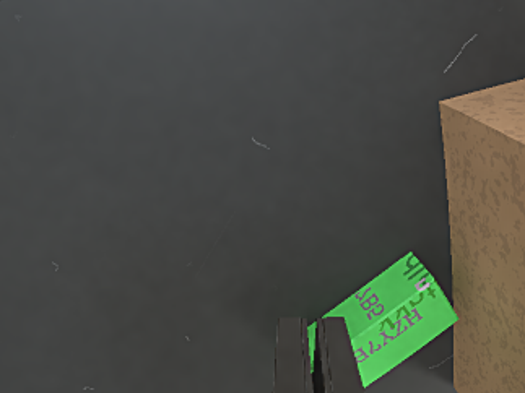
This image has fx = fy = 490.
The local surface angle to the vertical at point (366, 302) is 0 deg.
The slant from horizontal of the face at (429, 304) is 0 deg.
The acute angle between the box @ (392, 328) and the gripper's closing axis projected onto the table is 36 deg.
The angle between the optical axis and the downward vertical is 26 deg.
